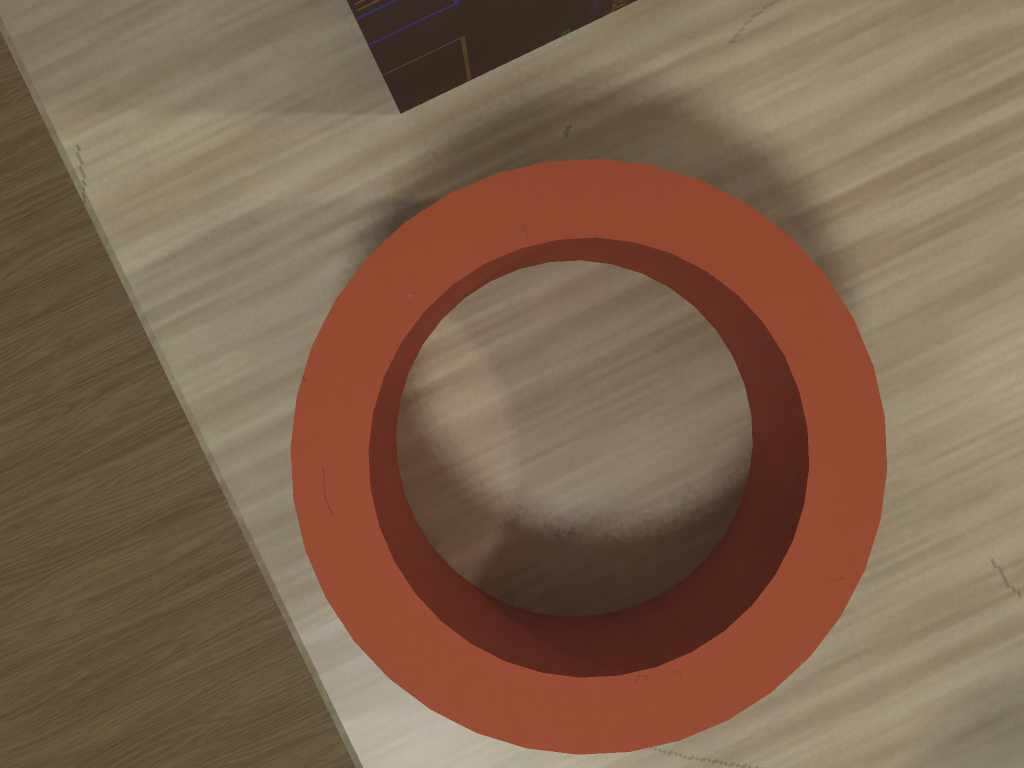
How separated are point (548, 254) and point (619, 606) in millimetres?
78

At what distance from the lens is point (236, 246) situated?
250 millimetres

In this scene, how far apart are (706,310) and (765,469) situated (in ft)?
0.113

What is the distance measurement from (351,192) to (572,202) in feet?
0.217

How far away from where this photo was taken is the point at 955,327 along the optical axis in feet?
0.822

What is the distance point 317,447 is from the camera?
20.3 centimetres

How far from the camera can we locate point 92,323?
1.025 metres

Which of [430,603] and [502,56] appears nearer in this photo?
[430,603]

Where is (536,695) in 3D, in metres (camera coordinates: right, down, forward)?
(0.004, 0.054, 0.204)

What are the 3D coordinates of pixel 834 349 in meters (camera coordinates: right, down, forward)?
(0.055, -0.006, 0.203)

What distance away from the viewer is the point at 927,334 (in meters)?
0.251

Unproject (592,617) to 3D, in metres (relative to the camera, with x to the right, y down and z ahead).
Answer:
(0.017, 0.049, 0.250)

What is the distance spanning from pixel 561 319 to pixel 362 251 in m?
0.045

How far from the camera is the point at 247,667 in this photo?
3.386ft

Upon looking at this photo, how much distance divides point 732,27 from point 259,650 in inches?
34.75

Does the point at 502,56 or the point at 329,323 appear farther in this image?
the point at 502,56

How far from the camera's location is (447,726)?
25.3 cm

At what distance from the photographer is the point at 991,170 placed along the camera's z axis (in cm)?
25.0

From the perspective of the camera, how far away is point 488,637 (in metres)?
0.215

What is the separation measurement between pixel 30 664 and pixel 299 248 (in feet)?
2.985
